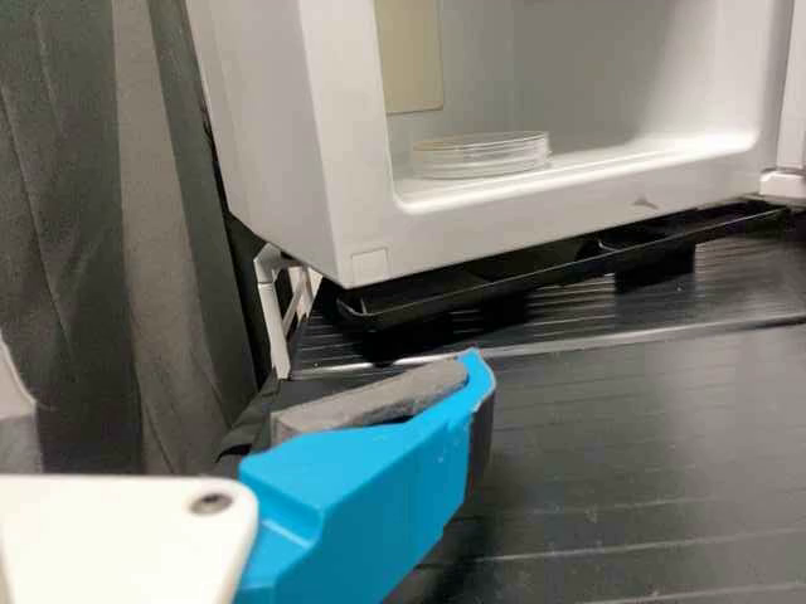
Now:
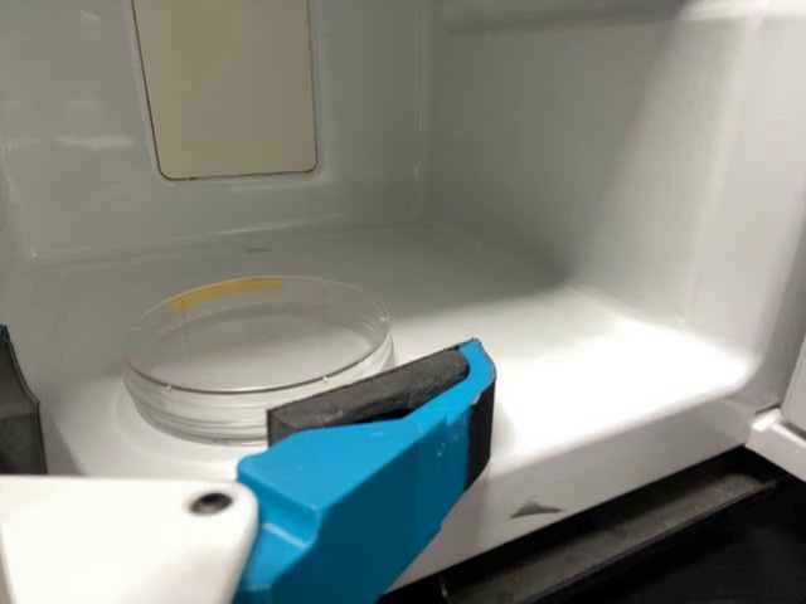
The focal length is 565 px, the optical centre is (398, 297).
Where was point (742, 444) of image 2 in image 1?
[756, 192]
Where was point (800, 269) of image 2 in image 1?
[771, 72]
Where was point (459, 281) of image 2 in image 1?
[563, 145]
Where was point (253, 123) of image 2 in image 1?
[405, 76]
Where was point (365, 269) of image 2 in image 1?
hidden
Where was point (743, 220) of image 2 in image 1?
[738, 53]
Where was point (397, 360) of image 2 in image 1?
[546, 161]
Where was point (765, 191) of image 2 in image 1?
[746, 33]
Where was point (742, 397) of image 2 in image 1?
[751, 154]
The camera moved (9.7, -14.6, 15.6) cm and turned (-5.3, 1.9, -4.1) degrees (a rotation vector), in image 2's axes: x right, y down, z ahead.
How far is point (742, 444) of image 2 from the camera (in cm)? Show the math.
Same point in image 1: (756, 192)
Lens distortion: small
Without the rotation = (756, 192) rotated by (5.3, -1.9, 4.1) degrees = (745, 165)
Disparity in y = 165 - 444 = -279 px
Pixels from centre = 165 - 297 = -132 px
Depth = (focal length * move down - pixels from centre * move ahead) / disparity = (565 * (-14.6) - (-132) * 15.6) / (-279) = (-8249 - (-2059.2)) / (-279) = -6189.8 / (-279) = 22.2 cm
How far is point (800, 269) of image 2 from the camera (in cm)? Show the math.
Same point in image 1: (771, 72)
Lens distortion: small
Without the rotation = (771, 72) rotated by (5.3, -1.9, 4.1) degrees = (776, 42)
Disparity in y = 42 - 269 = -227 px
Pixels from centre = 42 - 297 = -255 px
Depth = (focal length * move down - pixels from centre * move ahead) / disparity = (565 * (-14.6) - (-255) * 15.6) / (-227) = (-8249 - (-3978)) / (-227) = -4271 / (-227) = 18.8 cm
